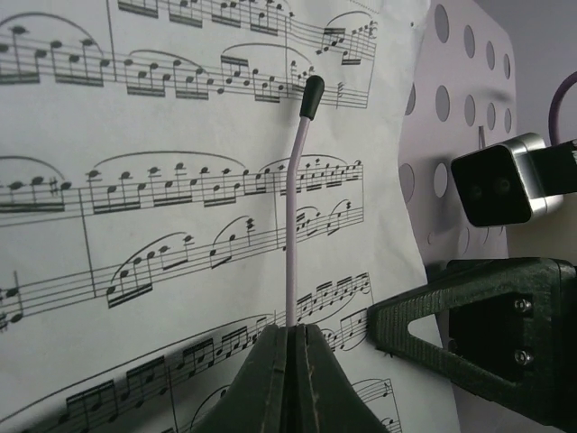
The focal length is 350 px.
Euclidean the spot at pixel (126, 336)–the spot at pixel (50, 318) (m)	0.017
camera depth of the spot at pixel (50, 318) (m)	0.072
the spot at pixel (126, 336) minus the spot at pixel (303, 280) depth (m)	-0.039
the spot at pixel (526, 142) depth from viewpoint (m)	0.166
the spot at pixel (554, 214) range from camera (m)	0.172
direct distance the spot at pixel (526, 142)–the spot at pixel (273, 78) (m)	0.132
